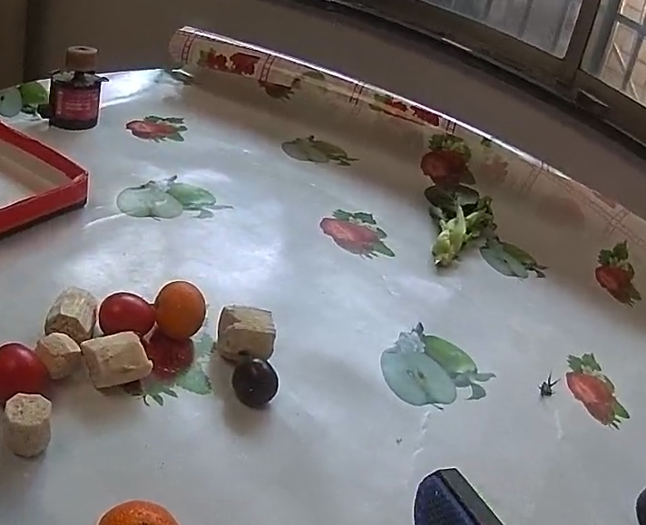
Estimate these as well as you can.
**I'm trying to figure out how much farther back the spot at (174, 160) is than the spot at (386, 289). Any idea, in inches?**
3.7 inches

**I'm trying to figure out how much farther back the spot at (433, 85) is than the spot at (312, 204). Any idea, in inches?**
34.0 inches

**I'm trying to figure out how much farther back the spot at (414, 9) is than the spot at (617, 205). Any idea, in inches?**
33.2 inches

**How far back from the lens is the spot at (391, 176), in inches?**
27.3 inches

